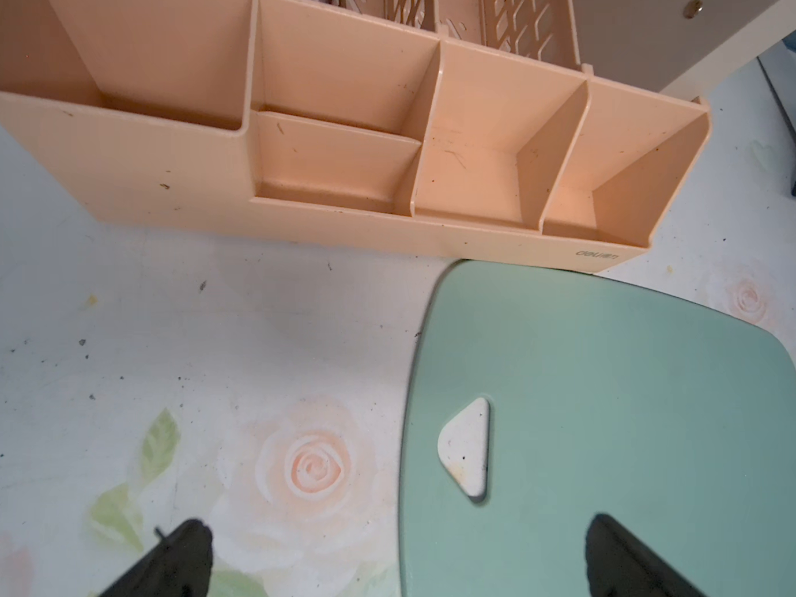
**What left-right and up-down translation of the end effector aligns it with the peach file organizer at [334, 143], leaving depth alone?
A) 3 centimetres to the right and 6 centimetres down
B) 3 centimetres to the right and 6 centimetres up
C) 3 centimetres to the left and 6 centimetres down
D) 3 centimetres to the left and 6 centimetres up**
D) 3 centimetres to the left and 6 centimetres up

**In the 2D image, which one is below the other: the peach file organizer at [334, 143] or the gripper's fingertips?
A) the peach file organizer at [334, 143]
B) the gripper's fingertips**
B) the gripper's fingertips

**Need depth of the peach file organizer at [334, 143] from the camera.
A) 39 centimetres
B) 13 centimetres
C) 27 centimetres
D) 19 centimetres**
D) 19 centimetres

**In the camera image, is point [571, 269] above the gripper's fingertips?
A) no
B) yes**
B) yes

